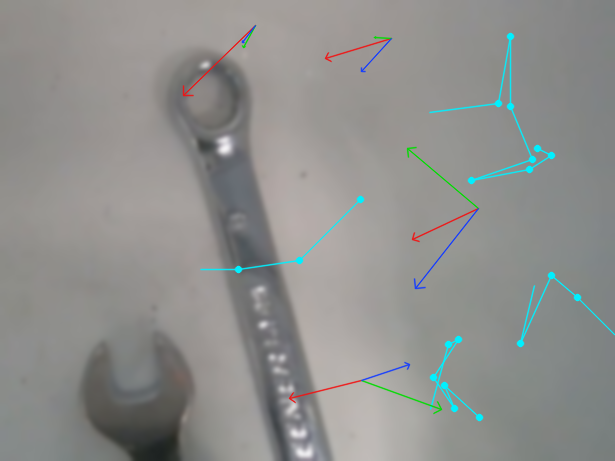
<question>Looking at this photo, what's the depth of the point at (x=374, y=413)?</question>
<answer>102 millimetres</answer>
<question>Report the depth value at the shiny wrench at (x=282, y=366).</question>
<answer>96 millimetres</answer>
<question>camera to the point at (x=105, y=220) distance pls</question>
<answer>91 millimetres</answer>
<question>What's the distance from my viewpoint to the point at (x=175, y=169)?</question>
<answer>95 millimetres</answer>
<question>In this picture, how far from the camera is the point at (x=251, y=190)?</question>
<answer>99 millimetres</answer>
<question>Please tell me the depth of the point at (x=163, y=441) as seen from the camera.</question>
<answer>88 millimetres</answer>
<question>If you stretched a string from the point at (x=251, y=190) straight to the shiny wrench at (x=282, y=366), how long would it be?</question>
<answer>30 millimetres</answer>
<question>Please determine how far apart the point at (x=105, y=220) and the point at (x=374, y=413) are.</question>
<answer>59 millimetres</answer>
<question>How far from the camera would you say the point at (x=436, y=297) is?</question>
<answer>108 millimetres</answer>
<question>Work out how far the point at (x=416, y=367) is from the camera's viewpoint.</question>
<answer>106 millimetres</answer>
